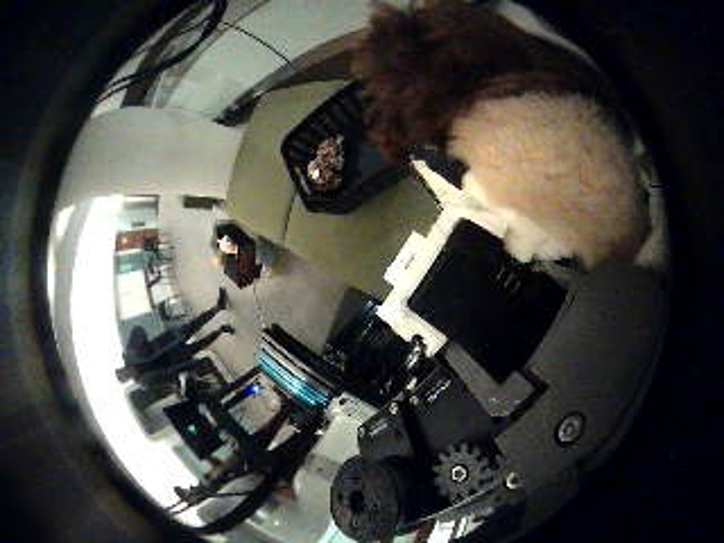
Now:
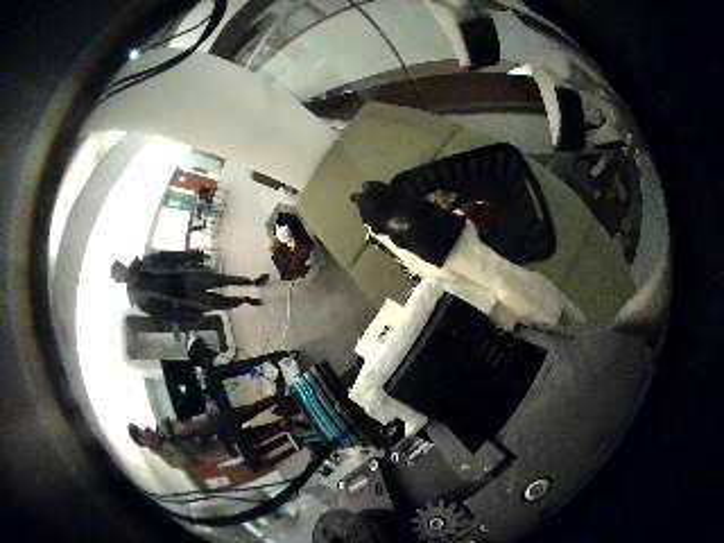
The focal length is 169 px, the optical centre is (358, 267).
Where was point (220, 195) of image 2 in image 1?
[165, 241]
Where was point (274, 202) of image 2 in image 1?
[212, 222]
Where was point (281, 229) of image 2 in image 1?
[223, 241]
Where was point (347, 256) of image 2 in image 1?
[277, 231]
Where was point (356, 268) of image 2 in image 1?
[287, 238]
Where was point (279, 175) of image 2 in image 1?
[203, 189]
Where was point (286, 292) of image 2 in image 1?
[252, 302]
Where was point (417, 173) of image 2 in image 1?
[303, 129]
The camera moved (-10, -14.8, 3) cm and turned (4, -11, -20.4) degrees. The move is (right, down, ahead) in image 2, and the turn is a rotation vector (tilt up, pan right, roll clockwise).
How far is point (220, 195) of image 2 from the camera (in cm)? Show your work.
In image 1: (165, 241)
Lens distortion: too large to triangulate
Estimated depth ≈ 493.5 cm
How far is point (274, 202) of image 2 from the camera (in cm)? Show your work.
In image 1: (212, 222)
Lens distortion: too large to triangulate
Estimated depth ≈ 228.1 cm
